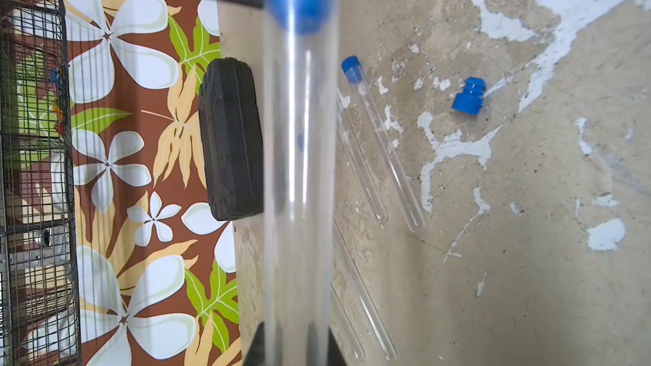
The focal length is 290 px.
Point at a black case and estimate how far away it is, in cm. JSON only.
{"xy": [229, 114], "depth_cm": 45.5}
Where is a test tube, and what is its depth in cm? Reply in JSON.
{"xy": [361, 97], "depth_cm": 28.1}
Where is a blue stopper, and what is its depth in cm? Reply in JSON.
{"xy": [468, 101], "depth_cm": 18.5}
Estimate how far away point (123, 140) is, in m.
0.562
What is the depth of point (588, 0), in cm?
14.5
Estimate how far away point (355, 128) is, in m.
0.291
